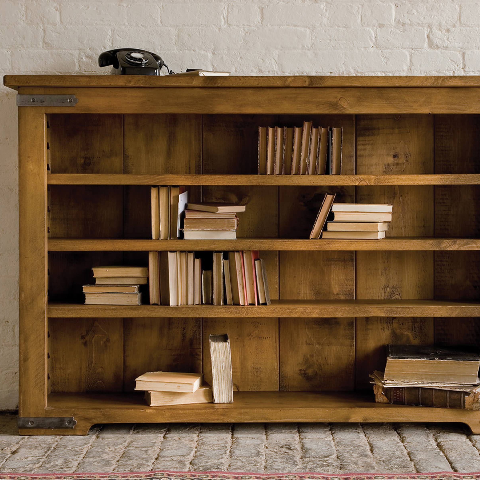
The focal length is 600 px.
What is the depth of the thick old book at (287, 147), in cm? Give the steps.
Endpoints: (289, 127), (286, 174)
Actual size ≈ 19.1 cm
Size in the image = √((289 - 286)² + (174 - 127)²) = 47 px
Depth = focal length × actual size / size in the image = 600 × 19.1 / 47 = 243.8 cm
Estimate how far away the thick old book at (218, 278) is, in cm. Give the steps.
Endpoints: (217, 252), (218, 305)
Actual size ≈ 21.1 cm
Size in the image = √((218 - 217)² + (305 - 252)²) = 53 px
Depth = focal length × actual size / size in the image = 600 × 21.1 / 53 = 238.9 cm
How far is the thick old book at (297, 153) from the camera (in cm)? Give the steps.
Endpoints: (298, 127), (295, 174)
Actual size ≈ 19.1 cm
Size in the image = √((298 - 295)² + (174 - 127)²) = 47 px
Depth = focal length × actual size / size in the image = 600 × 19.1 / 47 = 243.8 cm
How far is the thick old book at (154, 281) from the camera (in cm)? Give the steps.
Endpoints: (153, 251), (154, 304)
Actual size ≈ 21.5 cm
Size in the image = √((154 - 153)² + (304 - 251)²) = 53 px
Depth = focal length × actual size / size in the image = 600 × 21.5 / 53 = 243.4 cm
